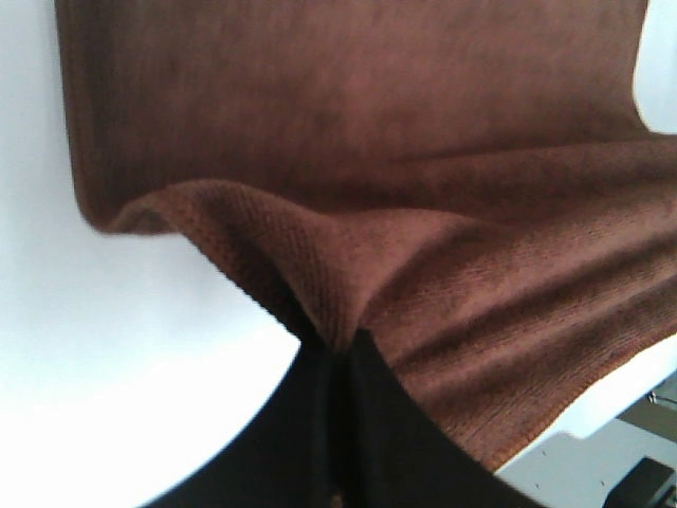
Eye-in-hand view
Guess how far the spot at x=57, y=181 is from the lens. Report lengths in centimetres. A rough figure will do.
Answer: Approximately 15 centimetres.
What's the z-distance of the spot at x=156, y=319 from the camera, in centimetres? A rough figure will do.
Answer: Roughly 17 centimetres from the viewpoint.
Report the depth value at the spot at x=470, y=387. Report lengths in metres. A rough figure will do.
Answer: Depth: 0.19 metres.
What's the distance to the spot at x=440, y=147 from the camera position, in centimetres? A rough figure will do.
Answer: I'd estimate 24 centimetres.
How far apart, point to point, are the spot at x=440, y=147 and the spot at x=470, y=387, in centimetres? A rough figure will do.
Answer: My estimate is 11 centimetres.
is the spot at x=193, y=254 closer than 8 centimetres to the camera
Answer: No
